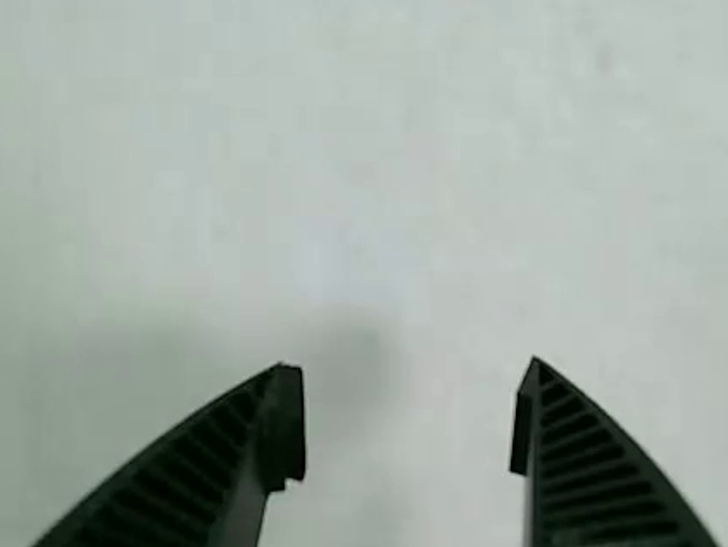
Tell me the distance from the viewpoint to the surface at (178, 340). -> approximately 16.8 cm
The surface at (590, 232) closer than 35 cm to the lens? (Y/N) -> Y
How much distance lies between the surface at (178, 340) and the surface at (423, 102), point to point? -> approximately 7.5 cm
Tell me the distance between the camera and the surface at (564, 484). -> approximately 10.1 cm
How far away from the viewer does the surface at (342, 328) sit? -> approximately 16.8 cm
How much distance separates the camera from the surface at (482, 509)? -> approximately 16.5 cm
